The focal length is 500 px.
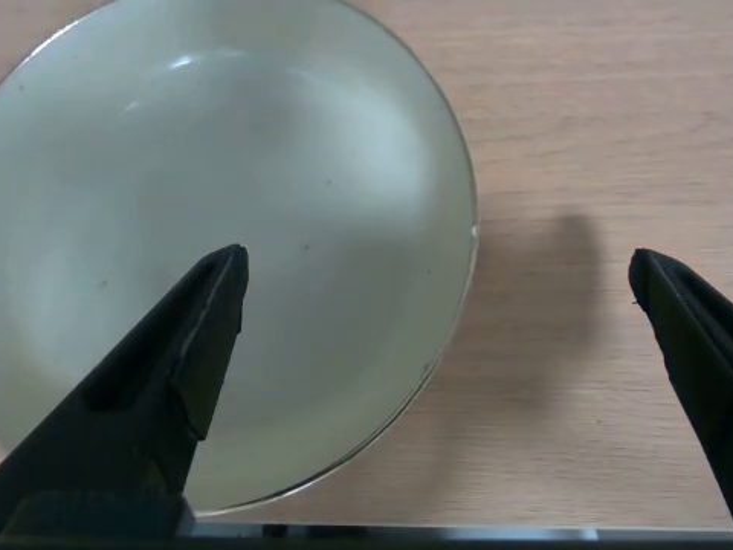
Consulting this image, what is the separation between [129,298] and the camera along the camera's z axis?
156 millimetres

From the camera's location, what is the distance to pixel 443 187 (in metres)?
0.149

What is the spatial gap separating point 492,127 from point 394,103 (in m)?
0.032

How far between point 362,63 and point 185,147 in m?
0.064

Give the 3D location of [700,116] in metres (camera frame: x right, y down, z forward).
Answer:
(0.104, -0.050, 0.148)

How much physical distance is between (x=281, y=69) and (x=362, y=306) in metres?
0.089

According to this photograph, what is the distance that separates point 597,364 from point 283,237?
9.7cm

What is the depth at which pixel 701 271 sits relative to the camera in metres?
0.135

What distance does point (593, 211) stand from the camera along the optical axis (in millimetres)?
144

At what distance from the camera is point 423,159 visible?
15.6cm

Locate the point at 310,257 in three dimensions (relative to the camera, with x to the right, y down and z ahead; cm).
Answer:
(-1.6, -0.5, 15.2)

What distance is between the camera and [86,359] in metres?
0.152

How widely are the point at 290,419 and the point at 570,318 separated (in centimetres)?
8.2

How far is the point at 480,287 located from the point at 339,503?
0.069 metres

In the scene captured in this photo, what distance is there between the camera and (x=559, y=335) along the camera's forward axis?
135 mm

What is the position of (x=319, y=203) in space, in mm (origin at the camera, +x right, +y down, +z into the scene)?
(-14, -22, 157)

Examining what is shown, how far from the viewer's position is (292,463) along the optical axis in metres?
0.126

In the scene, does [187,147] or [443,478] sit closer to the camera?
[443,478]

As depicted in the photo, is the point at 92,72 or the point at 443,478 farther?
the point at 92,72

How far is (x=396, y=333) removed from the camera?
0.460 ft
